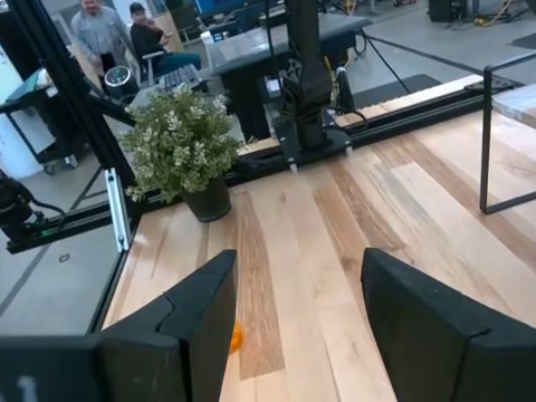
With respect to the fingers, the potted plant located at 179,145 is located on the left.
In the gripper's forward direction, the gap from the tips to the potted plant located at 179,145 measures 39.8 cm.
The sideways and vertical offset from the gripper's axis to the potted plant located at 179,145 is 13.1 cm to the left and 4.6 cm down.
